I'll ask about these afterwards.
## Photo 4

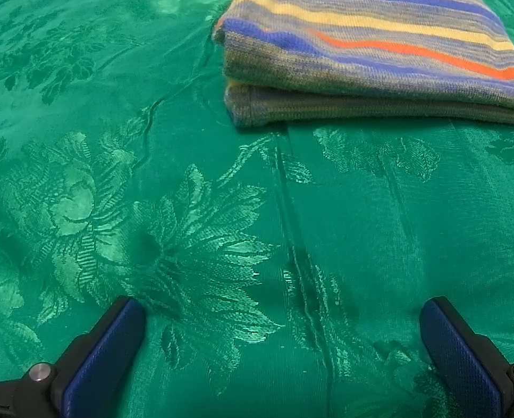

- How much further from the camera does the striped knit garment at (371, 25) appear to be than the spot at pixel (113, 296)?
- 3.5cm
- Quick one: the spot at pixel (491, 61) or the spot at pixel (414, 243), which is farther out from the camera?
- the spot at pixel (491, 61)
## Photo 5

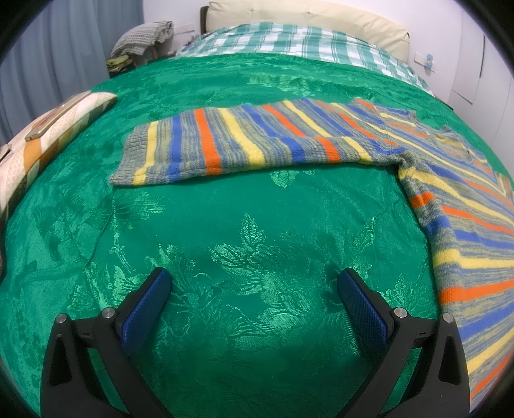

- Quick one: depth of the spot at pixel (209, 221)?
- 11.9cm
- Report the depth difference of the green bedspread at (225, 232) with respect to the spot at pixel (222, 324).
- 3.0cm
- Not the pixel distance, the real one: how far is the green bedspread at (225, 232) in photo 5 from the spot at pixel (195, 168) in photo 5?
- 5.6cm
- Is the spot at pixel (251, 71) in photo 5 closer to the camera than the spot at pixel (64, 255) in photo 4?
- no
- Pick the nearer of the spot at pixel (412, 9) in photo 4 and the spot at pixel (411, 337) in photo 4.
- the spot at pixel (411, 337) in photo 4
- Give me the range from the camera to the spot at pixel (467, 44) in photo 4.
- 13.0cm
